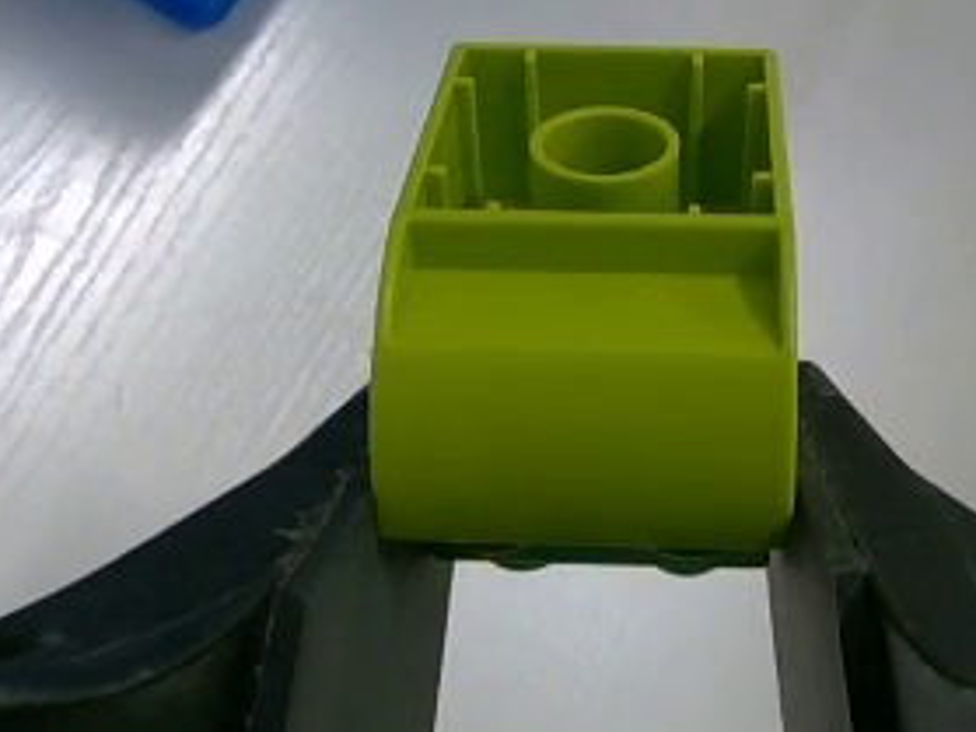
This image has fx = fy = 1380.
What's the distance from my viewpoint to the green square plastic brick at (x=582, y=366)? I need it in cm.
approximately 10.0 cm
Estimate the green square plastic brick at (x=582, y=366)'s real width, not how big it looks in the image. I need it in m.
approximately 0.031 m
